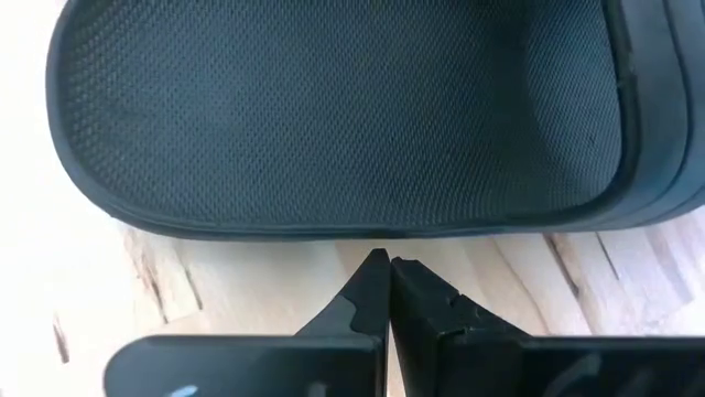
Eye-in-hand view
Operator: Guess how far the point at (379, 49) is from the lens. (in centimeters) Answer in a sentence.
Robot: Looking through the camera, the point at (379, 49) is about 12.6 cm away.
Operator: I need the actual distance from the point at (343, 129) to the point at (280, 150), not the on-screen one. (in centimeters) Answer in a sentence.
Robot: The distance of the point at (343, 129) from the point at (280, 150) is about 2.2 cm.
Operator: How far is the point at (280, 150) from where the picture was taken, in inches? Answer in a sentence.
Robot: Along the camera's viewing axis, the point at (280, 150) is 4.4 in out.
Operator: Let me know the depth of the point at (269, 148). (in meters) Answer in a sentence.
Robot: In this image, the depth of the point at (269, 148) is roughly 0.111 m.
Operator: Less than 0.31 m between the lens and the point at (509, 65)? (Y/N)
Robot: Y
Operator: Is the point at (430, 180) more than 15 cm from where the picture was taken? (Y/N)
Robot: N
